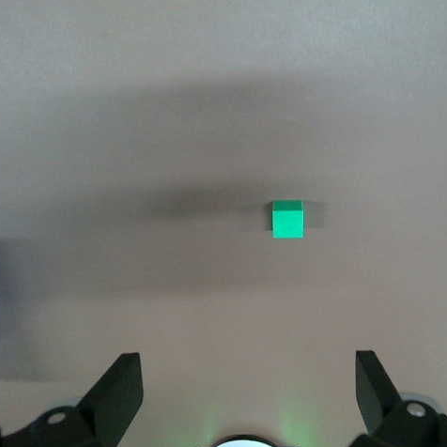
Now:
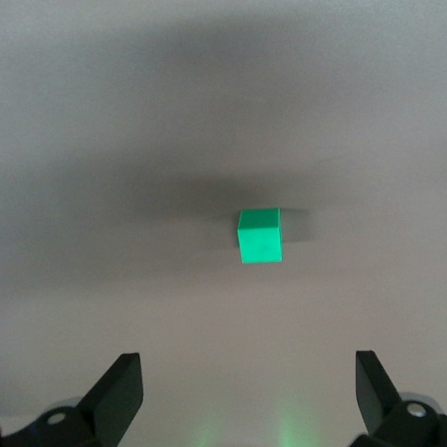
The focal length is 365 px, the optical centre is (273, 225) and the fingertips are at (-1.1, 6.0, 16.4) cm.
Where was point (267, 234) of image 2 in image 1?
[294, 216]
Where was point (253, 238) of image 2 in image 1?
[283, 218]
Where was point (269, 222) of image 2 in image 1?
[296, 207]
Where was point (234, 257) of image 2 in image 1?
[263, 238]
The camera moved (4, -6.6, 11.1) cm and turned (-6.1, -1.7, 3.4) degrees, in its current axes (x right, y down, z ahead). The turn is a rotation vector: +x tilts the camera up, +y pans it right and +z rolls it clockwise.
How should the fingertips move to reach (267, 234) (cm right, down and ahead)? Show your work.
Match in image 1: (294, 216)
Lens distortion: small
Without the rotation = (294, 216) rotated by (6.1, 1.7, -3.4) degrees = (303, 175)
Shift in y = 175 - 234 = -59 px
Pixels from centre = 175 - 225 = -50 px
Depth = (focal length · move down - pixels from centre · move ahead) / shift = (365 · (-6.6) - (-50) · 11.1) / (-59) = (-2409 - (-555)) / (-59) = -1854 / (-59) = 31.4 cm
Right of the camera = (x - centre x) · depth / focal length = (267 - 273) · 31.4 / 365 = -0.5 cm
Down from the camera = (y - centre y) · depth / focal length = (234 - 225) · 31.4 / 365 = 0.8 cm
Offset = (right, down, depth) - fingertips = (-0.5, 0.8, 31.4) - (-1.1, 6.0, 16.4) = (0.6, -5.2, 15.0) cm
Between the fingers? no
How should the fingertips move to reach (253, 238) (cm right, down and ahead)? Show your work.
Match in image 1: (283, 218)
Lens distortion: small
Without the rotation = (283, 218) rotated by (6.1, 1.7, -3.4) degrees = (292, 178)
Shift in y = 178 - 238 = -60 px
Pixels from centre = 178 - 225 = -47 px
Depth = (focal length · move down - pixels from centre · move ahead) / shift = (365 · (-6.6) - (-47) · 11.1) / (-60) = (-2409 - (-521.7)) / (-60) = -1887.3 / (-60) = 31.5 cm
Right of the camera = (x - centre x) · depth / focal length = (253 - 273) · 31.5 / 365 = -1.7 cm
Down from the camera = (y - centre y) · depth / focal length = (238 - 225) · 31.5 / 365 = 1.1 cm
Offset = (right, down, depth) - fingertips = (-1.7, 1.1, 31.5) - (-1.1, 6.0, 16.4) = (-0.6, -4.9, 15.1) cm
Between the fingers? no
